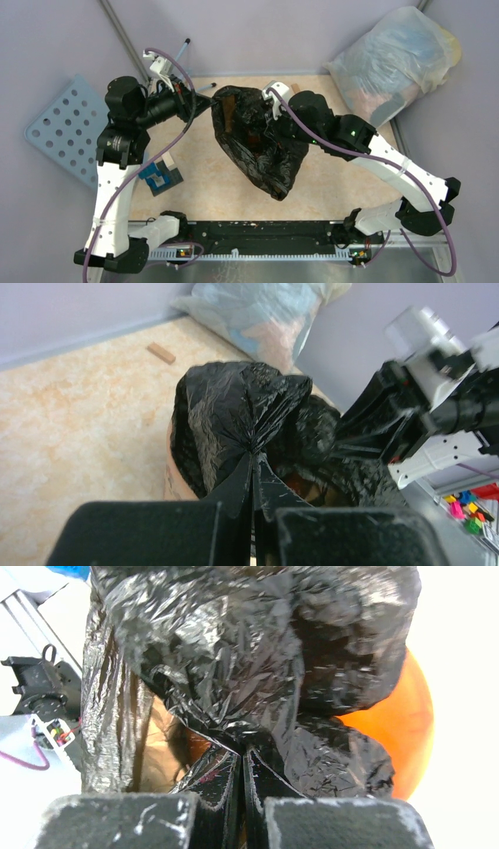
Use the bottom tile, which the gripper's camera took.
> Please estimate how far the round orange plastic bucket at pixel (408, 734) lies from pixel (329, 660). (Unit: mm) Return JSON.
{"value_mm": 148}
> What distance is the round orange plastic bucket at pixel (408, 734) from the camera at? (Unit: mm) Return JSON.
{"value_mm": 228}
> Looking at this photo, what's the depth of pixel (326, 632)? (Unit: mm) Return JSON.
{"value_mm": 120}
